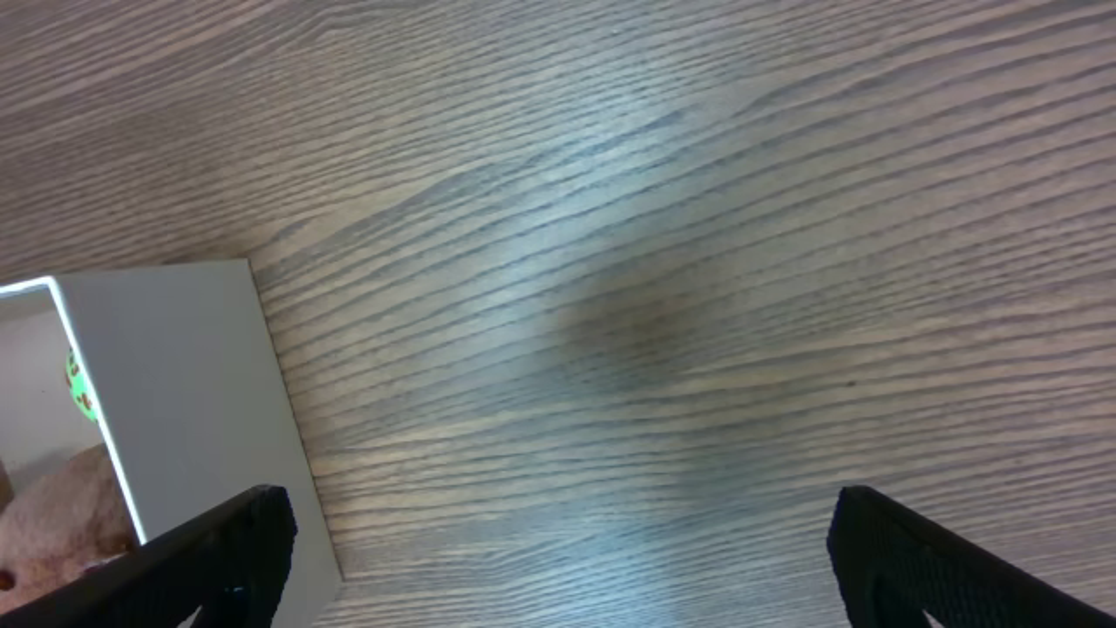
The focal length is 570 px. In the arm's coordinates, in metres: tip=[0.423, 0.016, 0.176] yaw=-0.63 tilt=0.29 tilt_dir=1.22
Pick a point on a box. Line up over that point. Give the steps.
Box: at (161, 325)
Spot straight below the gripper: (585, 328)
Error right in the picture ≈ -0.168 m
Error up in the picture ≈ 0.008 m
Picture right, in the arm's axes = (cos(yaw), sin(yaw)) = (cos(-0.63), sin(-0.63)) = (0.808, -0.589)
Picture up, in the arm's axes = (-sin(yaw), cos(yaw)) = (0.589, 0.808)
Move = error right × picture right + error up × picture up = -0.168 × (0.808, -0.589) + 0.008 × (0.589, 0.808) = (-0.131, 0.105) m
Target = tip + move = (0.423, 0.016) + (-0.131, 0.105) = (0.292, 0.121) m
Distance to move = √((-0.131)² + 0.105²) = 0.168 m
Already lined up (within 0.02 m)? 0.168 ≥ 0.02, so no
